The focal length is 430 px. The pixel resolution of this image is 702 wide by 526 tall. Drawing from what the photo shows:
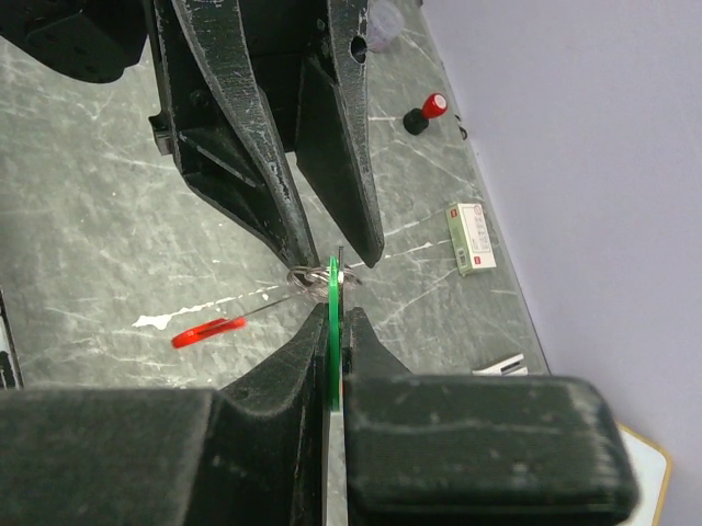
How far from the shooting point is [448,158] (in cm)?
76.6

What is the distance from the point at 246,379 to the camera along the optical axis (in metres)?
0.082

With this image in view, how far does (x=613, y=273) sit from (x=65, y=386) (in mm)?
730

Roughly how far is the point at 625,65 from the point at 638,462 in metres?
0.582

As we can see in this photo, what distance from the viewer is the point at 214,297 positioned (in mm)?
513

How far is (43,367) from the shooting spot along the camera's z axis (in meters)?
0.416

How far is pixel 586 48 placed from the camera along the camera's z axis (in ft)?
2.028

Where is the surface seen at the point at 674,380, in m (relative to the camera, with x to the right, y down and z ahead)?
(0.457, 0.176, 0.619)

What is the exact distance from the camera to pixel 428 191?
72.4 centimetres

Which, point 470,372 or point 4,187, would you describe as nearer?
point 4,187

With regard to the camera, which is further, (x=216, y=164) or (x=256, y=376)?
(x=216, y=164)

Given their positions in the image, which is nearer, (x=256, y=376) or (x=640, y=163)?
(x=256, y=376)

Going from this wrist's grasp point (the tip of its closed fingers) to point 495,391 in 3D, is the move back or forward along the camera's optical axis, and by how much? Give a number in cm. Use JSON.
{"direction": "back", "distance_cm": 11.6}

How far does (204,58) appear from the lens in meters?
0.133

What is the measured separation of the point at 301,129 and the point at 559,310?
687mm

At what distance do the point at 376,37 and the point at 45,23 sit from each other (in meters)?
0.595

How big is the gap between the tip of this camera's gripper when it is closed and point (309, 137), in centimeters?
8.4

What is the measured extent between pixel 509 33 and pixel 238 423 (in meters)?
0.821

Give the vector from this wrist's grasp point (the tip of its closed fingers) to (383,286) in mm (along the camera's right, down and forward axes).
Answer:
(39, 22, 487)

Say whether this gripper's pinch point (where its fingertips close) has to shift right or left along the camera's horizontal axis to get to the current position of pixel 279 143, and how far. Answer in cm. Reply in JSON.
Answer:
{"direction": "left", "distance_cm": 2.4}

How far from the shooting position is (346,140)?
164mm

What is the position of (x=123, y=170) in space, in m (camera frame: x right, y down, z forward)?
(-0.273, -0.104, 0.495)

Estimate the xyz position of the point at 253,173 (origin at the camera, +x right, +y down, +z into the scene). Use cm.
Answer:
(-4.0, -3.2, 16.2)

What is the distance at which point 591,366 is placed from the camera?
72.4 cm

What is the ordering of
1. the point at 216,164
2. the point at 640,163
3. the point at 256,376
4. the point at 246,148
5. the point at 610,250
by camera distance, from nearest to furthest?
the point at 256,376 < the point at 246,148 < the point at 216,164 < the point at 640,163 < the point at 610,250

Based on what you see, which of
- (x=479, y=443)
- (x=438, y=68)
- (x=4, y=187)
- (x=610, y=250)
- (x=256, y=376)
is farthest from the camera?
(x=438, y=68)

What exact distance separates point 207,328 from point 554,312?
0.584 meters
